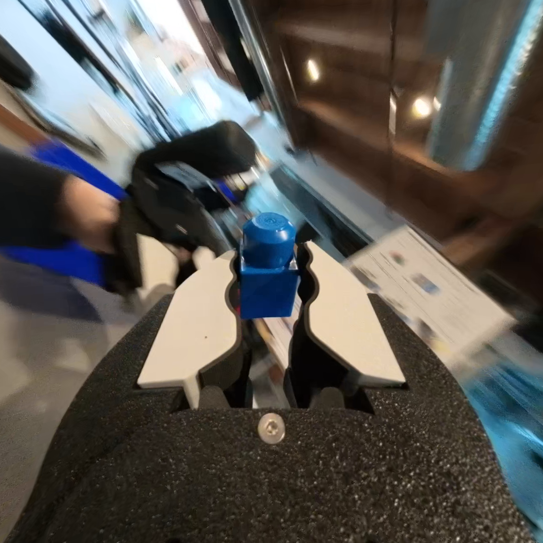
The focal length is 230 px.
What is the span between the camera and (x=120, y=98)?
344.7 cm

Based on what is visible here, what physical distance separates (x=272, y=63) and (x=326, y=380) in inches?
230.24

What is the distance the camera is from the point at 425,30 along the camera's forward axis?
4.918 ft

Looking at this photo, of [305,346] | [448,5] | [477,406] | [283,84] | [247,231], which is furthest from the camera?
[283,84]

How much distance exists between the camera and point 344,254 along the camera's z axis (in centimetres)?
451.0

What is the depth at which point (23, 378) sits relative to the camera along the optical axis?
236 mm

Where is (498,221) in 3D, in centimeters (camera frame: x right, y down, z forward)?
(233.7, -51.9, 234.3)

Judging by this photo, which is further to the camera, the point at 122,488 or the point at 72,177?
the point at 72,177

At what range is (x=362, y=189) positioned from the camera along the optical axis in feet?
15.24

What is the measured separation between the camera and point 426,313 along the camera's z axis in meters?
0.49

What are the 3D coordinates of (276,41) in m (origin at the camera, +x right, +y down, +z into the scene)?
(0.084, -4.162, 4.121)

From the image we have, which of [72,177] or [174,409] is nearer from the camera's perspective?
[174,409]

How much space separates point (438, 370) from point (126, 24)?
22.612ft

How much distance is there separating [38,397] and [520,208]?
3270 mm

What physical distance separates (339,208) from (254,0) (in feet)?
11.78

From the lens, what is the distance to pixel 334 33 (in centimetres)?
274.7

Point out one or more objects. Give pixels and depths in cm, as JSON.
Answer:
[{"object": "single blue mega block", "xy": [267, 282], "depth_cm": 12.0}]

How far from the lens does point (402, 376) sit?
62 mm
